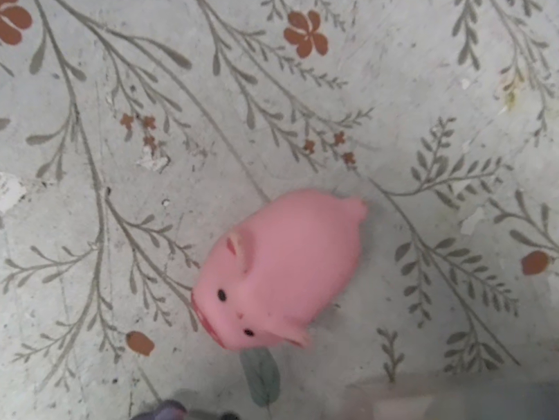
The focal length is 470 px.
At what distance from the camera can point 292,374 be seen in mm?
138

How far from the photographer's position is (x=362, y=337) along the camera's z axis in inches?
5.73

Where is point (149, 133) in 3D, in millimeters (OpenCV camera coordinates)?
(-38, -20, 134)

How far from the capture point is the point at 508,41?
0.569ft

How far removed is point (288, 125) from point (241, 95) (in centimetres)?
1.7

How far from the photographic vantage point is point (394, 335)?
14.9 centimetres

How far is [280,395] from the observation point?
136 mm

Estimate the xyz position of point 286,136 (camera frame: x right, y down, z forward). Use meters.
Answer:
(0.001, -0.020, 0.146)

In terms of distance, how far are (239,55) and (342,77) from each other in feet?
0.108

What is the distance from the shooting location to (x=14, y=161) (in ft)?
0.400

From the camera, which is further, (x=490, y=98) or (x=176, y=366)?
(x=490, y=98)

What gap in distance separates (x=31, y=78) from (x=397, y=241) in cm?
11.7

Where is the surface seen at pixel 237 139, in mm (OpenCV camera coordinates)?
(-13, -19, 142)

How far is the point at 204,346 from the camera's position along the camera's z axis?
0.131 metres

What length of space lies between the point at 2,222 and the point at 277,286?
0.251 ft

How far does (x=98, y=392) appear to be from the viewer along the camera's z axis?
0.120 m

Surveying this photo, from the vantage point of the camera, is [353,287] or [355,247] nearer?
[355,247]

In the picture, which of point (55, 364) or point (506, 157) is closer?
point (55, 364)

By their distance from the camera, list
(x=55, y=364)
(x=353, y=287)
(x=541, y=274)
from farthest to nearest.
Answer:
(x=541, y=274) → (x=353, y=287) → (x=55, y=364)

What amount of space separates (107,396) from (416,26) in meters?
0.143

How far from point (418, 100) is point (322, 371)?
0.282 feet

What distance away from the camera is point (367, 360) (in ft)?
0.475

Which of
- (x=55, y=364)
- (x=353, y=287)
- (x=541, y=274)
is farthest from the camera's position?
(x=541, y=274)
